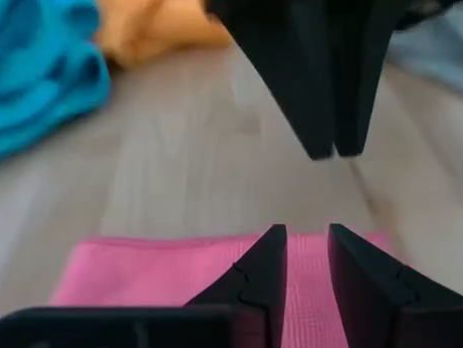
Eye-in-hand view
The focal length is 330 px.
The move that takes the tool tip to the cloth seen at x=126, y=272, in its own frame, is 8.4 cm left, 3.7 cm down and 3.5 cm forward.
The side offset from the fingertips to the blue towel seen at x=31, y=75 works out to 20.1 cm left.
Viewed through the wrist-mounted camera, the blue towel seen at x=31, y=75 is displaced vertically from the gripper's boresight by 4.9 cm up.
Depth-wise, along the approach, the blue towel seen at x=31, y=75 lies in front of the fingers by 16.4 cm.
